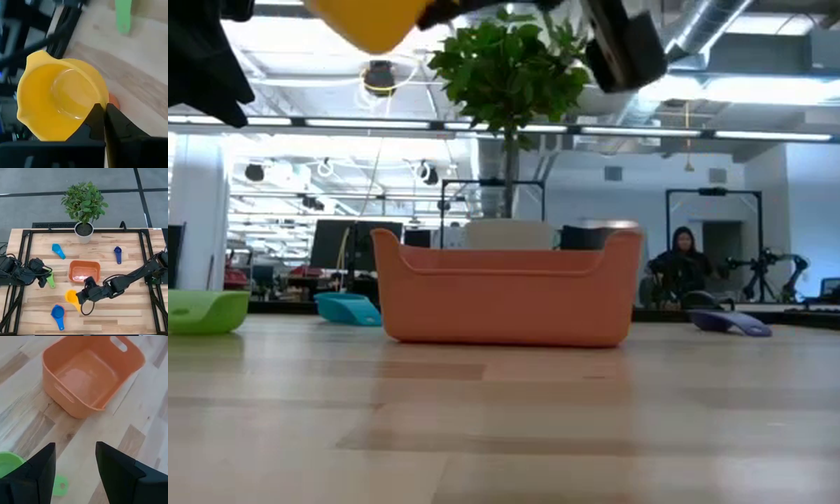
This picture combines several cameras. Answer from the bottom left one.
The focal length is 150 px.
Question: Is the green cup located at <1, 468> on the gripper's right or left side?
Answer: Left

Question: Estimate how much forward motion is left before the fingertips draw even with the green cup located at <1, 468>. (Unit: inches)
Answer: 4.0 in

